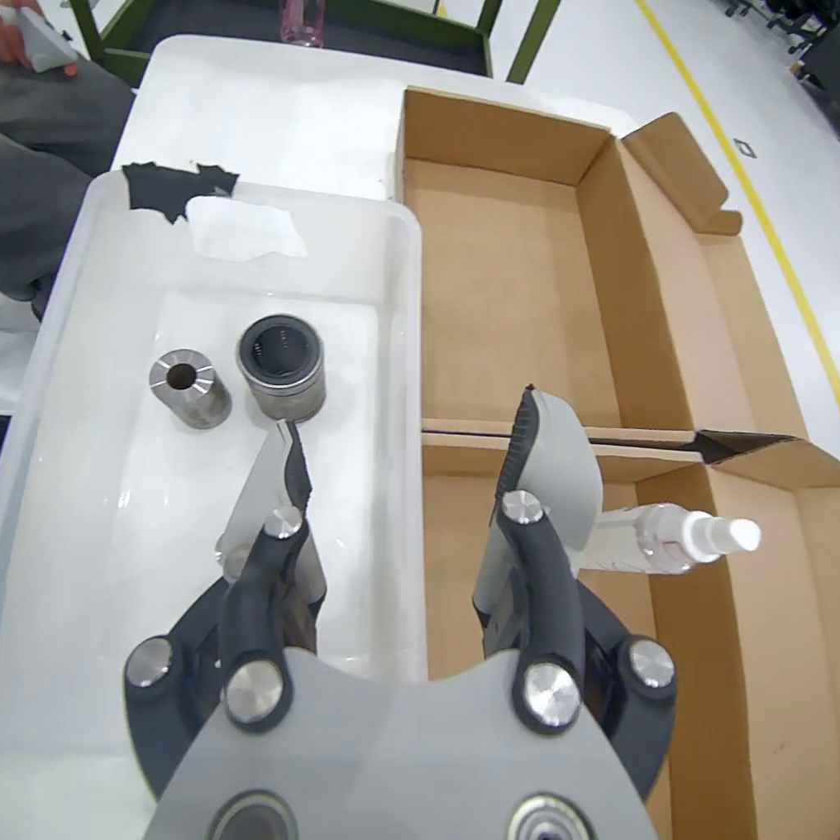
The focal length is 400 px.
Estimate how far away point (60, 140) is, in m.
0.440
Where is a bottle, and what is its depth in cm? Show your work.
Pixel: (656, 537)
Edges: (669, 573), (673, 503)
Apparent size = √((673 − 669)² + (573 − 503)²) = 70 px
Actual size ≈ 3.9 cm
Depth = focal length × actual size ÷ apparent size = 400 × 3.9 ÷ 70 = 22.3 cm
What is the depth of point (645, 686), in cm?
6.4
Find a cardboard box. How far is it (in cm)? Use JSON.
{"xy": [785, 756], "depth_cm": 23.9}
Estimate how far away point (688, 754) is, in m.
0.256
